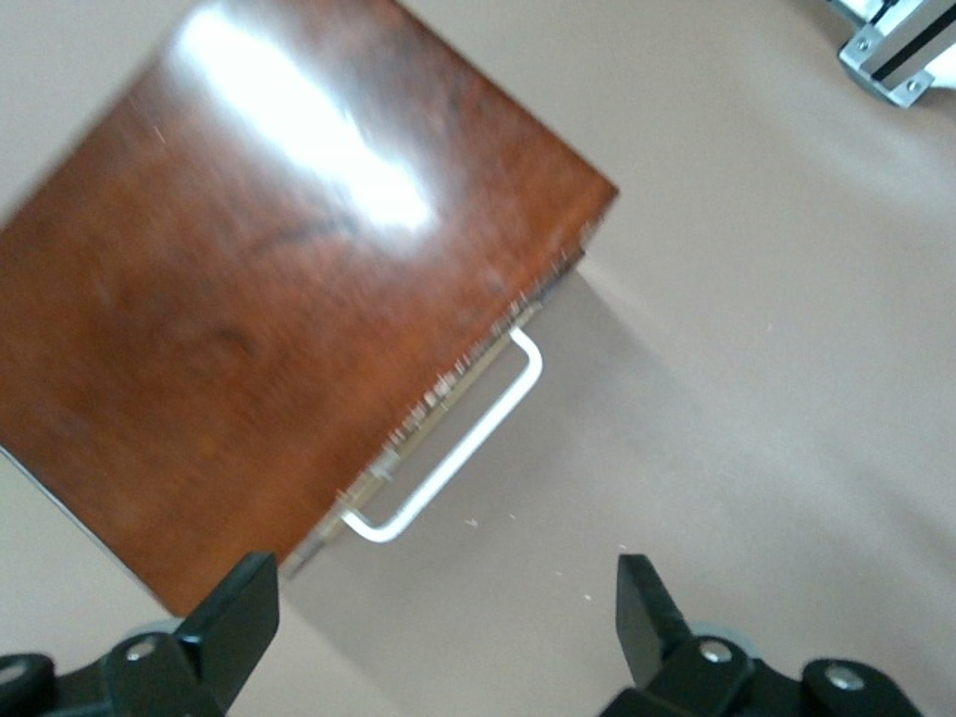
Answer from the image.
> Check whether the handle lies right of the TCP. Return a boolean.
False
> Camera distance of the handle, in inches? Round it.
21 inches
